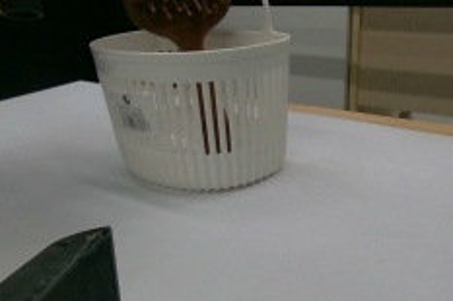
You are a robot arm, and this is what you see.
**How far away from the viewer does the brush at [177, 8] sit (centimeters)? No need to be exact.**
31 cm

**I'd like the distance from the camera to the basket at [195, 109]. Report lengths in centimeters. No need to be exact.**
29 cm

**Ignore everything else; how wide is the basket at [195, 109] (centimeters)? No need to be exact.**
14 cm

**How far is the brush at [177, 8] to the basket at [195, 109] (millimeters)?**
87 mm

